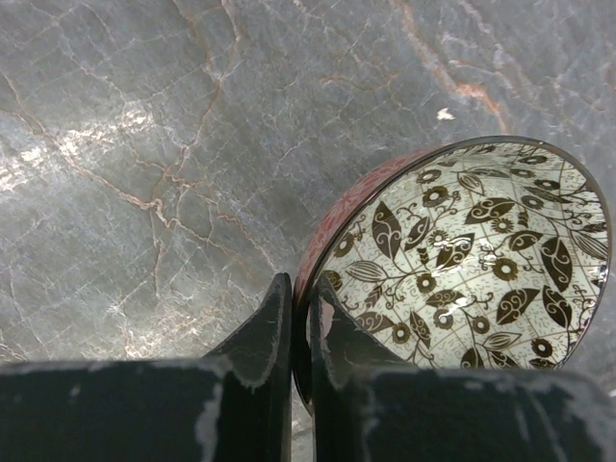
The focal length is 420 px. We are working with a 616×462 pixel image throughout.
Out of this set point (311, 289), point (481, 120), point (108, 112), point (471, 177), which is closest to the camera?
point (311, 289)

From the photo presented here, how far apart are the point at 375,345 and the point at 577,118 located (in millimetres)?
258

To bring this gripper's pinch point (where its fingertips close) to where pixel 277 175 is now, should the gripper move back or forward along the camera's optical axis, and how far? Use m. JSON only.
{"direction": "forward", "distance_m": 0.061}

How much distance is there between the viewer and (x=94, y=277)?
191mm

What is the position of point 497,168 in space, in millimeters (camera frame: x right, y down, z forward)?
(67, -22, 147)

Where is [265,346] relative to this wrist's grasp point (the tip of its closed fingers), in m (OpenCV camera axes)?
(-0.007, 0.005, -0.065)

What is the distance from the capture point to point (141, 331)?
20.1 cm

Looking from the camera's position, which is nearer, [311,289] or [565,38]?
[311,289]

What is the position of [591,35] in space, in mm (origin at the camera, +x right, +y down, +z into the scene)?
(177, -123, 257)

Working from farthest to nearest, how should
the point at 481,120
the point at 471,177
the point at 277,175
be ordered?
the point at 481,120
the point at 277,175
the point at 471,177

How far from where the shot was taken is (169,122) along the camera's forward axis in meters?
0.190

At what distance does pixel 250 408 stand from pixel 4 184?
0.593 feet

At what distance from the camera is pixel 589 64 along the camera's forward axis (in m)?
0.260

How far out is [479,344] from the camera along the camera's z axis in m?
0.171

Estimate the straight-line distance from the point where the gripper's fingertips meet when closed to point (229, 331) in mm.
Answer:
83

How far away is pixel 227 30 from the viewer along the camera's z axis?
7.52 inches

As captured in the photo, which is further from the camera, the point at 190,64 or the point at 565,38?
the point at 565,38

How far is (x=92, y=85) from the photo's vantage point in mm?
178

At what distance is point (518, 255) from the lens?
6.49 inches

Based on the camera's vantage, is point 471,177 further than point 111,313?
No

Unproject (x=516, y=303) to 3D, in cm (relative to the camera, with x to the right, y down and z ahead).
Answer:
(8.4, 2.9, 16.6)

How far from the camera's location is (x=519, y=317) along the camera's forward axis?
0.165m

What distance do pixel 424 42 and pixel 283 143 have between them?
0.096m

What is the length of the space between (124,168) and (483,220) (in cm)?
15.6

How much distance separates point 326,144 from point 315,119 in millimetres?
14

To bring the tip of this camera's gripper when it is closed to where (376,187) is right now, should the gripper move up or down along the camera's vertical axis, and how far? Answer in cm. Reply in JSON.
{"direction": "up", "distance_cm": 3.1}

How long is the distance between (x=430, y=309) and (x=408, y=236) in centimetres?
3.4
